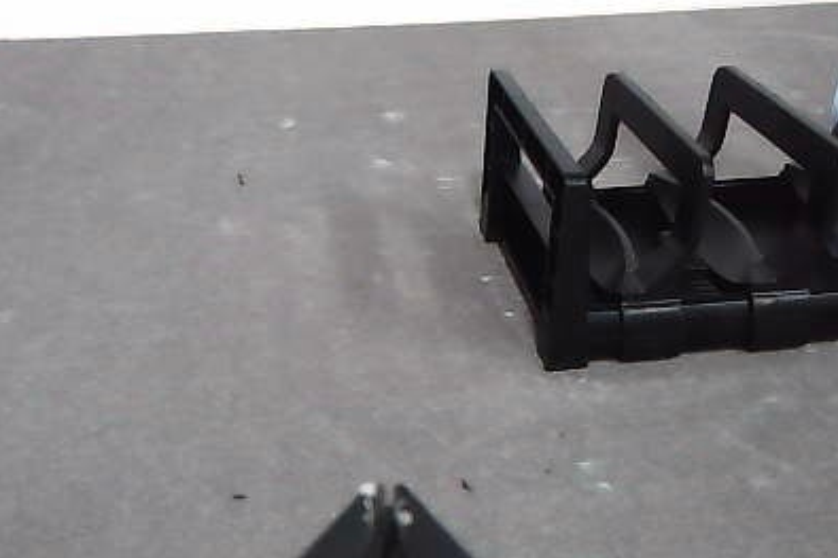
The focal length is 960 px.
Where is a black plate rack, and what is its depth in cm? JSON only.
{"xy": [688, 259], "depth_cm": 36.1}
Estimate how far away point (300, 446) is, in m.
0.33
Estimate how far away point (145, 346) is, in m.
0.38
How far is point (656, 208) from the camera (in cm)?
43.5
